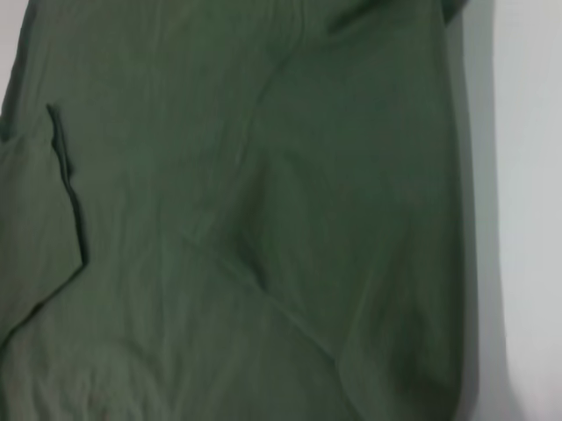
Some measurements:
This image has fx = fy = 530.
Q: Report the depth difference of the point at (x=52, y=321) with respect to the point at (x=542, y=260).
A: 20.8 centimetres
Q: Depth ordering question: the point at (x=291, y=103) in front of the point at (x=490, y=397) relative to the camera?
A: No
Q: Range to the point at (x=164, y=303)?
A: 31.6 centimetres
